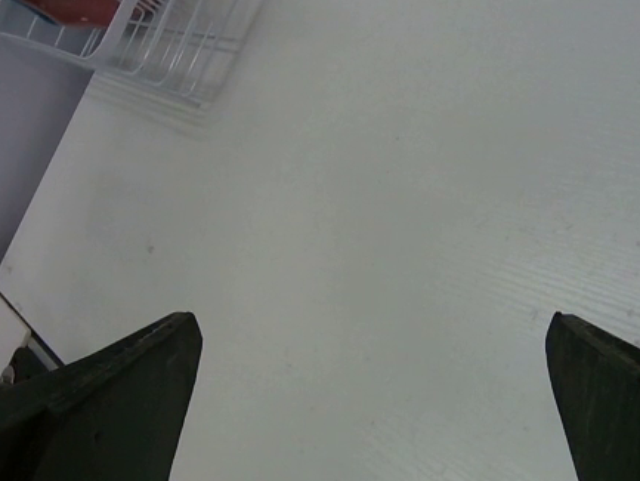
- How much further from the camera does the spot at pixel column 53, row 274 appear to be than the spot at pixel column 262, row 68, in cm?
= 12.2
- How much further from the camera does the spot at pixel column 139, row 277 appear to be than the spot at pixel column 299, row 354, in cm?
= 14.9
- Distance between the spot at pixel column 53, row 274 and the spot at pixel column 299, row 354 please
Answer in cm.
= 37.1
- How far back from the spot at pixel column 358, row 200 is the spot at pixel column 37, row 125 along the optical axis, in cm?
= 36.8
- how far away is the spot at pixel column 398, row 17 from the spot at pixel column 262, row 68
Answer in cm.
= 14.1
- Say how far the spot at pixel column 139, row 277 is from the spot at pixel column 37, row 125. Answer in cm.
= 35.1
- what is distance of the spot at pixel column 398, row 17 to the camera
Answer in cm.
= 43.2
